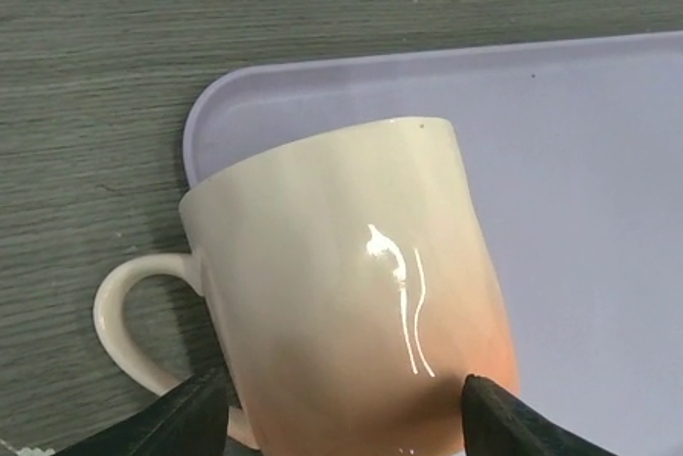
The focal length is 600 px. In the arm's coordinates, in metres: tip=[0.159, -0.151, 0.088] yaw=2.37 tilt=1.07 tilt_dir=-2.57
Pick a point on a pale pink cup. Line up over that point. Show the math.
Pale pink cup: at (336, 284)
Going straight down, the gripper lands at: (342, 384)
Error right in the picture ≈ -0.007 m
Error up in the picture ≈ 0.023 m
Picture right, in the arm's axes = (cos(yaw), sin(yaw)) = (cos(2.37), sin(2.37)) = (-0.717, 0.697)
Picture up, in the arm's axes = (-sin(yaw), cos(yaw)) = (-0.697, -0.717)
Move = error right × picture right + error up × picture up = -0.007 × (-0.717, 0.697) + 0.023 × (-0.697, -0.717) = (-0.011, -0.021) m
Goal = tip + move = (0.159, -0.151) + (-0.011, -0.021) = (0.148, -0.172) m
Length of the move = √((-0.011)² + (-0.021)²) = 0.024 m
Lined up before the move (within 0.02 m)? 0.024 ≥ 0.02, so no
